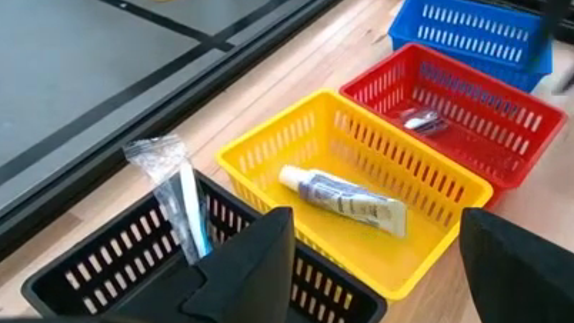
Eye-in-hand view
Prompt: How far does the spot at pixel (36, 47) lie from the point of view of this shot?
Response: about 202.9 centimetres

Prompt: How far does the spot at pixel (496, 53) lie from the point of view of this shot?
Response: about 49.2 centimetres

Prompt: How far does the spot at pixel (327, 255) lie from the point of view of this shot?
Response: about 25.8 centimetres

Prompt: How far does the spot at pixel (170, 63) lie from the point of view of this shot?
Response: about 196.3 centimetres

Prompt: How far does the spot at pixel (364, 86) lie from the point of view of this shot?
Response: about 38.0 centimetres

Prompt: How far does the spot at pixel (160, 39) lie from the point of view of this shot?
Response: about 210.1 centimetres

